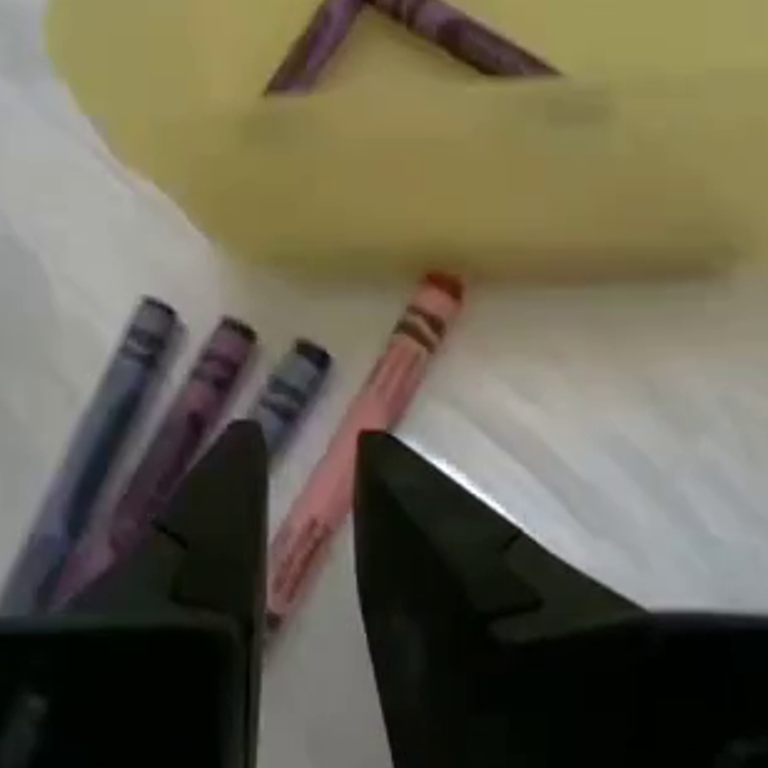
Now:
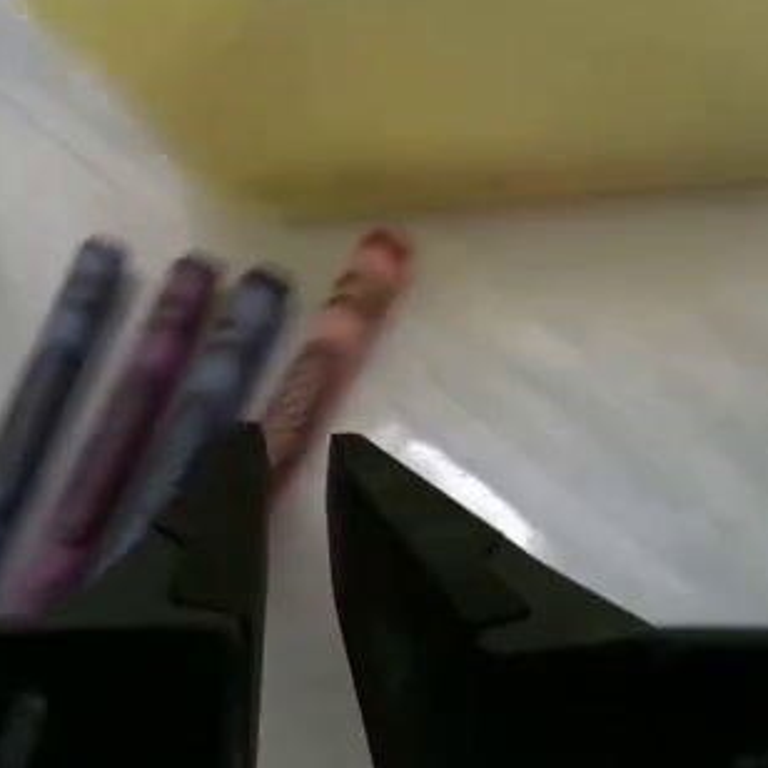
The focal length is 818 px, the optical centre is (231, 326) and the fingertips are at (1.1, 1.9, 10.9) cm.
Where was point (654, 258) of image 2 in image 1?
[612, 327]
